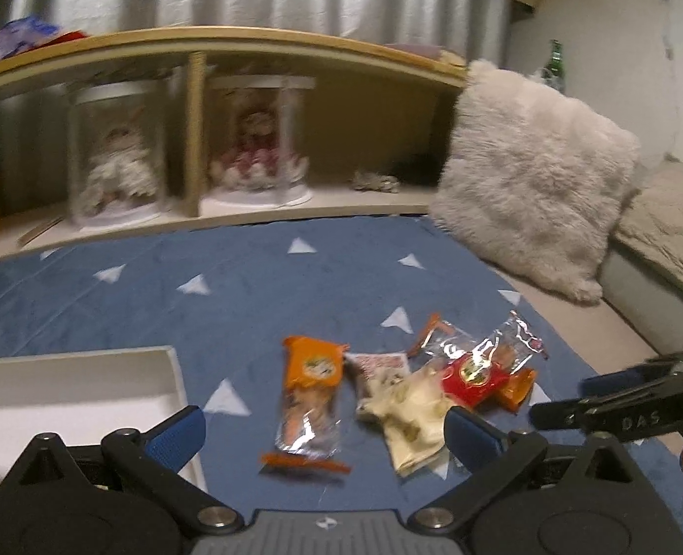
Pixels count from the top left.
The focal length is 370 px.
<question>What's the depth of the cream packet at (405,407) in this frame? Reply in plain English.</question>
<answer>The photo places the cream packet at (405,407) at a depth of 27cm.</answer>
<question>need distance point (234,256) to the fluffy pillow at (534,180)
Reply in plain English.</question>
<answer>In the real scene, point (234,256) and the fluffy pillow at (534,180) are separated by 46cm, point to point.</answer>
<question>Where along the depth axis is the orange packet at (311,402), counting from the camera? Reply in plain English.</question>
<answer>In this image, the depth of the orange packet at (311,402) is roughly 26cm.</answer>
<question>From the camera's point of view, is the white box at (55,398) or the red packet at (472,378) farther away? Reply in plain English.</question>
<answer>Of the red packet at (472,378) and the white box at (55,398), the one farther from the camera is the red packet.</answer>
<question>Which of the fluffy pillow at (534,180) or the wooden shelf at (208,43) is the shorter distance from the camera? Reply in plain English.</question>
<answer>Of the wooden shelf at (208,43) and the fluffy pillow at (534,180), the one nearer the lens is the wooden shelf.</answer>
